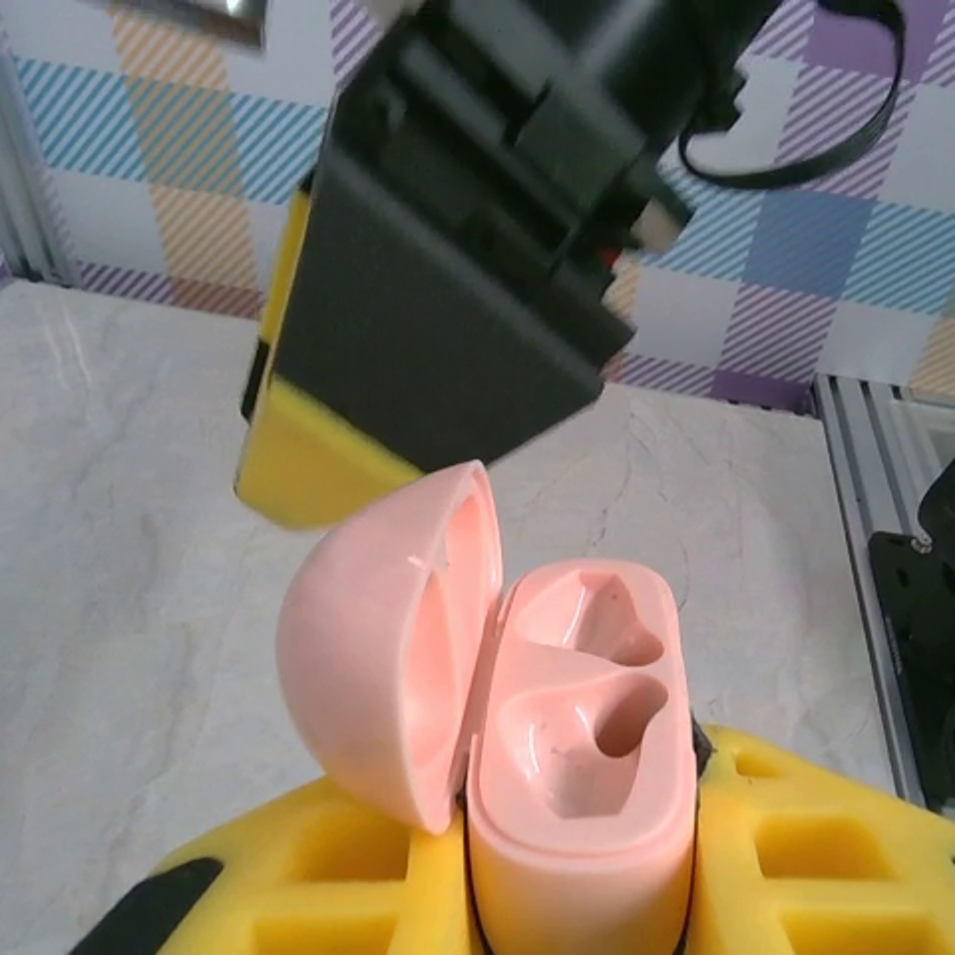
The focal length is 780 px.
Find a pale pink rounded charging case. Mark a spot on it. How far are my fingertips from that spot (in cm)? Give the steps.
Where the fingertips would meet: pixel (586, 775), depth: about 9.3 cm
Pale pink rounded charging case: pixel (544, 701), depth: about 7.5 cm
Forward = object depth - fingertip depth = 7.5 - 9.3 = -1.8 cm
Right of the fingertips: about -0.4 cm
Down from the fingertips: about -1.4 cm
Total distance = sqrt(forward^2 + right^2 + down^2) = sqrt((-1.8)^2 + (-0.4)^2 + (-1.4)^2) = 2.3 cm
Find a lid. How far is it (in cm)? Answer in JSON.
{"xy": [388, 605], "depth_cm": 6.4}
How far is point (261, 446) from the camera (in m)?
0.14
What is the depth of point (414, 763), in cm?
6.2
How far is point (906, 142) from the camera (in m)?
0.59
